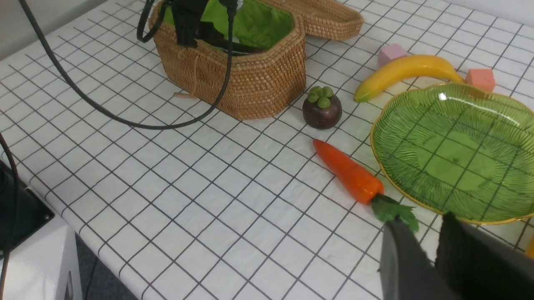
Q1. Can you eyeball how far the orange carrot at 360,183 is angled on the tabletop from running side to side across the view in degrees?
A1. 56°

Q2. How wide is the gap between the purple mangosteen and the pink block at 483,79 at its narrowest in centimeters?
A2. 21.4 cm

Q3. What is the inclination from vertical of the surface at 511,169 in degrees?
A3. 88°

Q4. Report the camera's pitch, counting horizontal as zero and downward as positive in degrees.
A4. 51°

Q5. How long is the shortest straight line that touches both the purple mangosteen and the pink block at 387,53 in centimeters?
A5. 15.2 cm

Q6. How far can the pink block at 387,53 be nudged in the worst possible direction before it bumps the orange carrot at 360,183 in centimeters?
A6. 21.5 cm

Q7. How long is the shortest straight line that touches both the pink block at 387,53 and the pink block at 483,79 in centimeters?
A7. 10.5 cm

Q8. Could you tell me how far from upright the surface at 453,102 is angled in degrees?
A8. 34°

